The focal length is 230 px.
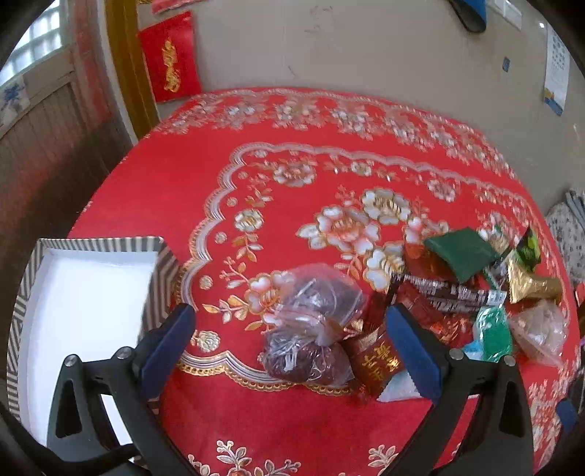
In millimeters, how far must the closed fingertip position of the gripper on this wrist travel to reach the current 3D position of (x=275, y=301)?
35

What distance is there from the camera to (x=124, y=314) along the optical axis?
0.146 metres

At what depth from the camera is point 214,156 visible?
10.77 inches

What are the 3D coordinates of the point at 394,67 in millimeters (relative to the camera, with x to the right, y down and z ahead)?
(257, -427, 382)

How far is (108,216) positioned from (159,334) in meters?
0.233

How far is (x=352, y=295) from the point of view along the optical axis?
0.136 metres

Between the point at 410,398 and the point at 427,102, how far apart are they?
64.7cm

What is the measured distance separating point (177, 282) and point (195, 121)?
32.6 cm

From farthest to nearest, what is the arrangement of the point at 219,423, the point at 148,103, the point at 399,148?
the point at 148,103 → the point at 399,148 → the point at 219,423

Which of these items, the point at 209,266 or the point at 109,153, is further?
the point at 109,153

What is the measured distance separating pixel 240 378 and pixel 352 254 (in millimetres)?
133

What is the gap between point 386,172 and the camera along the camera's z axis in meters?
0.259

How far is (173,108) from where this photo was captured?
518 millimetres

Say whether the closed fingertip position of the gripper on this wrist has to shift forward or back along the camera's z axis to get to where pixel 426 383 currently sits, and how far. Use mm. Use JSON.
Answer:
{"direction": "back", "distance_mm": 69}

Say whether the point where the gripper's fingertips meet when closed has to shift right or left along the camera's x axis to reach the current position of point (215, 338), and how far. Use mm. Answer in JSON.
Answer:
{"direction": "left", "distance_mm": 53}

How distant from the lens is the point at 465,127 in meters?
0.421

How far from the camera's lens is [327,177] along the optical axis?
24.7cm

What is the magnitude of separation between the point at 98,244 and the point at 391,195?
1.007 feet

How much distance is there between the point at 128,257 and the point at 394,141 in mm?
392

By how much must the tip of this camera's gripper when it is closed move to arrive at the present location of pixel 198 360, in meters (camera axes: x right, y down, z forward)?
(-0.064, 0.049, 0.004)

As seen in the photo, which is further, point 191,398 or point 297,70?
point 297,70

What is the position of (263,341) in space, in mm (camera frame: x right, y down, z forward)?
(-18, 69, 145)

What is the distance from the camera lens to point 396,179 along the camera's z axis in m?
0.252

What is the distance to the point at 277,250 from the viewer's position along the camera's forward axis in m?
0.189

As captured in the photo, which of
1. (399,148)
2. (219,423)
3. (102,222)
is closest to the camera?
(219,423)

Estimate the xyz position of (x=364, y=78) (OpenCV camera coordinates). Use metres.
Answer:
(0.185, -0.401, 0.425)

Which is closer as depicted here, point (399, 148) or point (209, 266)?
point (209, 266)
